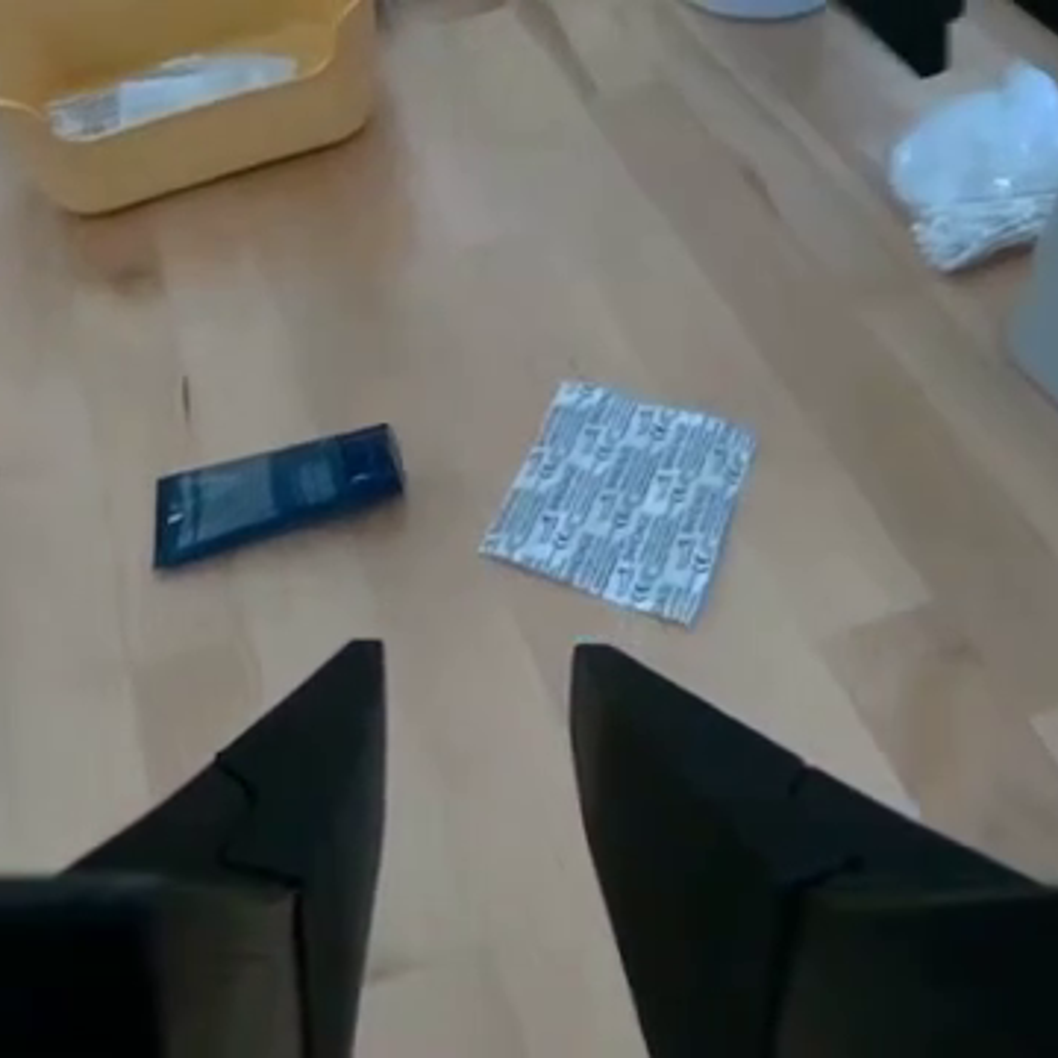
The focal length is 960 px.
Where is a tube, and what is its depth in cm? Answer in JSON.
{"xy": [277, 492], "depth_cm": 36.8}
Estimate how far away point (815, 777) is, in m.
0.073
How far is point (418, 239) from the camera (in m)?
0.461
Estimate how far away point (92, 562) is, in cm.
38.2
